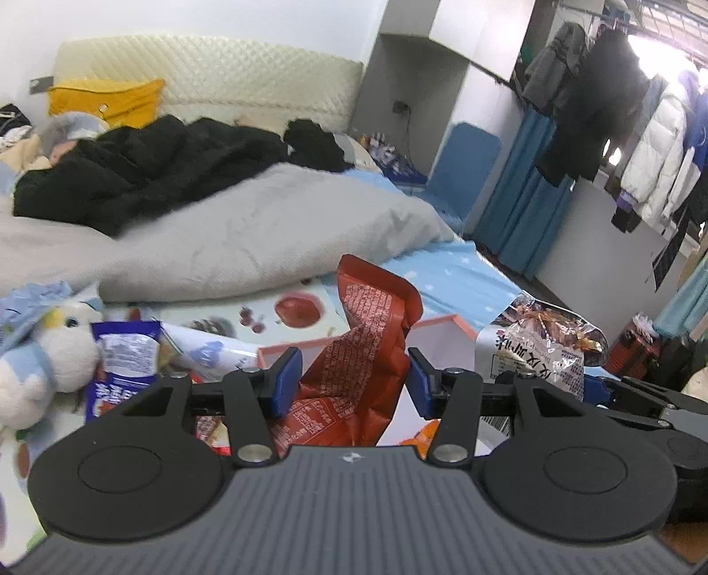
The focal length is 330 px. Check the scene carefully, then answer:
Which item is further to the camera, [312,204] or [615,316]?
[615,316]

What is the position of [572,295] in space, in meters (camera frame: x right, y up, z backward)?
(1.585, -0.127, -2.020)

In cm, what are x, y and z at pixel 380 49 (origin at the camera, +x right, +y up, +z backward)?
(16.7, 141.2, -169.0)

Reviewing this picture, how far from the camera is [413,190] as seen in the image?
1896 millimetres

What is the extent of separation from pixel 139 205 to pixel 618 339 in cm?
207.1

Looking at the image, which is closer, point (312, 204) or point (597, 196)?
point (312, 204)

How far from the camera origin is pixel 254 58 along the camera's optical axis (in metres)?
1.43

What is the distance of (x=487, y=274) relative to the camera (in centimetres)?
96.1

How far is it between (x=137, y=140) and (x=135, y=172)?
4.11 inches

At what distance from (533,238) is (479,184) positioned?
79.9 cm

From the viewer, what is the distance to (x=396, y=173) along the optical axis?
1876 mm

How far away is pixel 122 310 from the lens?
47.5cm

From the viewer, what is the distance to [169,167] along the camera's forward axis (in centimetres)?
68.0

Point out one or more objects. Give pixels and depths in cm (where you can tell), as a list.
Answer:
- crumpled red snack bag [363,336]: 13.7 cm
- silver bag [538,347]: 17.9 cm
- blue snack pack [122,354]: 34.4 cm
- grey duvet [248,239]: 62.6 cm
- pink-rimmed white box [443,321]: 53.0 cm
- plush toy [40,358]

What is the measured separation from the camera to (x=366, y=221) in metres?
0.75

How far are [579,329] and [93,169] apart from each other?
82.1cm

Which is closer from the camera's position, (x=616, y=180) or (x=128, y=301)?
(x=128, y=301)

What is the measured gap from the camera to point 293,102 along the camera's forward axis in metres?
1.68
